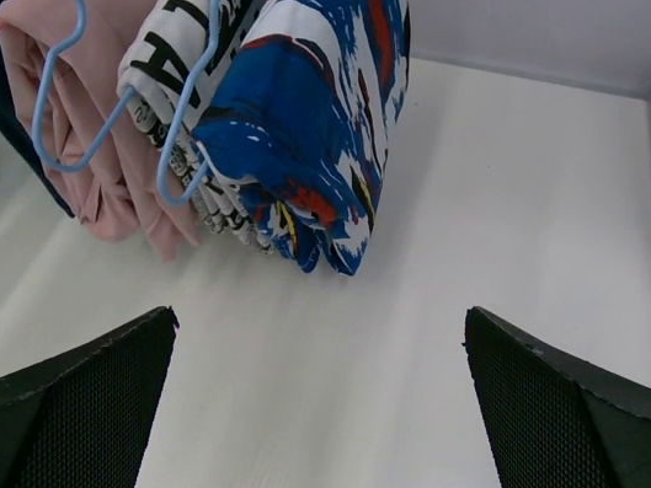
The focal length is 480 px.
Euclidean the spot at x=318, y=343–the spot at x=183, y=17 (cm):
31.0
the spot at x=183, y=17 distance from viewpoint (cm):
27.3
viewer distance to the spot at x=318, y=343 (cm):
47.2
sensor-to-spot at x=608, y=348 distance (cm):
45.3
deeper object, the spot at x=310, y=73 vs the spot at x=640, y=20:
spot at x=640, y=20
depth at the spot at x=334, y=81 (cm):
29.7
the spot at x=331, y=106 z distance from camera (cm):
30.0
